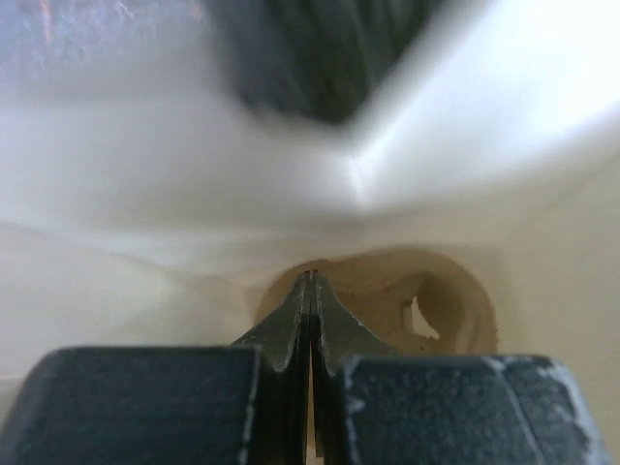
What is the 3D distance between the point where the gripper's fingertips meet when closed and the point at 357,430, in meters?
0.12

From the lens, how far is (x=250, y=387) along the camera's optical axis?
0.04 meters

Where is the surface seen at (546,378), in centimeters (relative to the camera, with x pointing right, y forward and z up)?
(2.0, 3.3, -1.3)

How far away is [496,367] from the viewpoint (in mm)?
33

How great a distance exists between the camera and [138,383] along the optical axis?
0.03 m

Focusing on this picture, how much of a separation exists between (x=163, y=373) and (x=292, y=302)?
7.9 centimetres

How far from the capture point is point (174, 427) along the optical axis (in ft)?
0.10

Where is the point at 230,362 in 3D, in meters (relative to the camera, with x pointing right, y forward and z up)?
(-0.008, 0.034, -0.011)

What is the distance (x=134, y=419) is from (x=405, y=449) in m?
0.02

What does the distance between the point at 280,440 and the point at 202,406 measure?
32 millimetres

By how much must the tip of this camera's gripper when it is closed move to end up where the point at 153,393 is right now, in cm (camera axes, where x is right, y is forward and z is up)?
(-1.2, -11.7, 0.5)

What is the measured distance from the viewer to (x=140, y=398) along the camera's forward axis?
3.2 cm

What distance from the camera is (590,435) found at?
31 mm

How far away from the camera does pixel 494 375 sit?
1.29 inches

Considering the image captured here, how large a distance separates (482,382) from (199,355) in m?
0.03

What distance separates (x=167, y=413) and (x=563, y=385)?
0.03 meters

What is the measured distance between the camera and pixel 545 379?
33mm

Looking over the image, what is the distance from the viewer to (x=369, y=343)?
83 mm

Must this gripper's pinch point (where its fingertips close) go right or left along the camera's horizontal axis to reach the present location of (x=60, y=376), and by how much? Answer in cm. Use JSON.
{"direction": "left", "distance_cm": 2.1}

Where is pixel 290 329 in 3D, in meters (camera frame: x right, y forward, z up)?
(-0.006, 0.090, -0.023)
